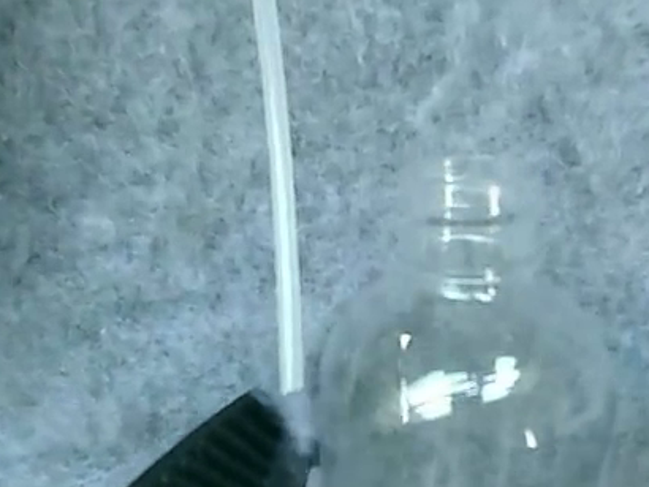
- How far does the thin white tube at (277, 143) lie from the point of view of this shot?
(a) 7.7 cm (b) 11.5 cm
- b
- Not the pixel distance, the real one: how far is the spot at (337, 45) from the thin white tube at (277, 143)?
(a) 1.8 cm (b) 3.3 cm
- a
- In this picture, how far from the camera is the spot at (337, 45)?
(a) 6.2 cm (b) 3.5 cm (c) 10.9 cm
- c
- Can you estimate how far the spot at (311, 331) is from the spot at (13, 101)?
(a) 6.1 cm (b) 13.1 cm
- a
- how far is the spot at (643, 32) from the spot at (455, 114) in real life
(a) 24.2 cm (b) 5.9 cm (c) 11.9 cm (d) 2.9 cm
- d
